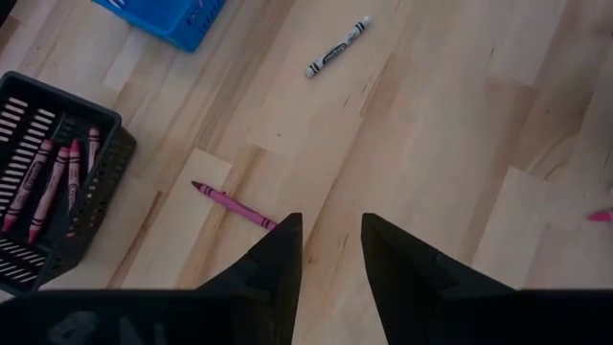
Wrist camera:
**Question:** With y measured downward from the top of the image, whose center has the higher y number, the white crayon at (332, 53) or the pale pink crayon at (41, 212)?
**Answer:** the pale pink crayon

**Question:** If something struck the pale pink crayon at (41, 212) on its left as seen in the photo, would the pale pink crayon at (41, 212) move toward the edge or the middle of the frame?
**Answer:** the middle

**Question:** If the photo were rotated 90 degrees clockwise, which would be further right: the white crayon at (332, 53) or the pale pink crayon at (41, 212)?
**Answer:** the white crayon

